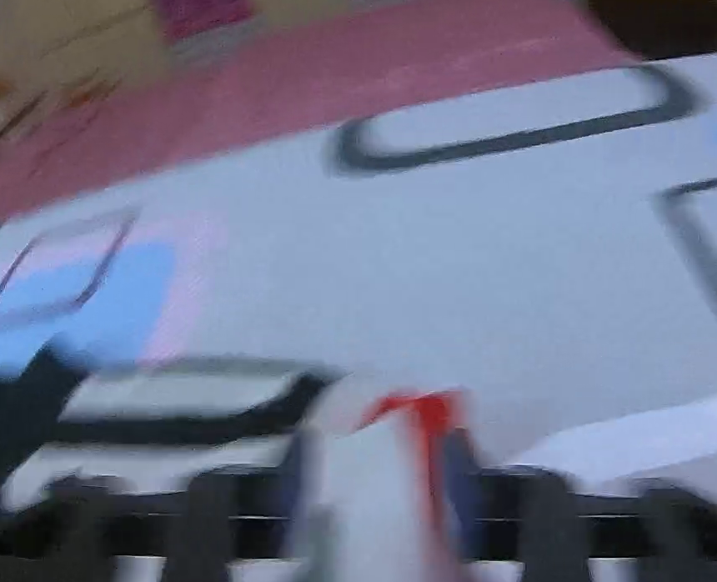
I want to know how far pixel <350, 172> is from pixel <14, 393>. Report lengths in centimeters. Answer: 25.1 cm.
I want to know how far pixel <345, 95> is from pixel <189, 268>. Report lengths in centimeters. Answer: 96.2 cm.
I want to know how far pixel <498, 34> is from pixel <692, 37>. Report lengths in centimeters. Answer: 185.1 cm.
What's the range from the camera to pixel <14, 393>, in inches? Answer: 11.9 in.
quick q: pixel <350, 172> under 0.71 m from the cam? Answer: Yes.
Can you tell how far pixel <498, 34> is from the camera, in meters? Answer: 1.342 m.
